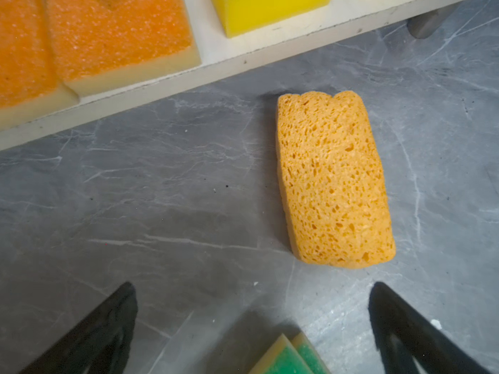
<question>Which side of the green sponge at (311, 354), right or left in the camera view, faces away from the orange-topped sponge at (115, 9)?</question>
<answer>right</answer>
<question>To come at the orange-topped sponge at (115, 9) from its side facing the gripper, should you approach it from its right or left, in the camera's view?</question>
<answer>right</answer>
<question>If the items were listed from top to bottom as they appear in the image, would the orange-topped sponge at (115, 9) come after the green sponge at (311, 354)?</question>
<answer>no</answer>
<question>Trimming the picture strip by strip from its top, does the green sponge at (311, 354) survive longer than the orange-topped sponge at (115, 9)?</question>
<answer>yes</answer>
